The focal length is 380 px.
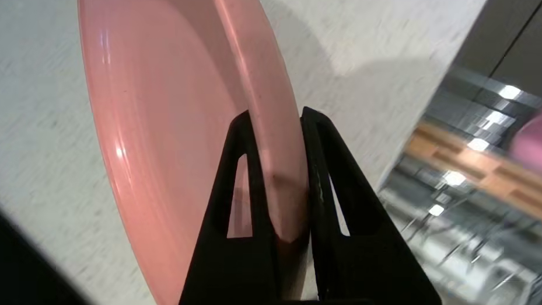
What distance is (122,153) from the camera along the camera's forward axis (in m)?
0.23

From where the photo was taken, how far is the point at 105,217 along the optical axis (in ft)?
0.94

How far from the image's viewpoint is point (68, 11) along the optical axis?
1.136ft

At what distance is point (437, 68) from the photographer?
0.815 ft

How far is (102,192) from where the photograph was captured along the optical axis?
0.29 metres

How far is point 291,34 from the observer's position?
0.28 m

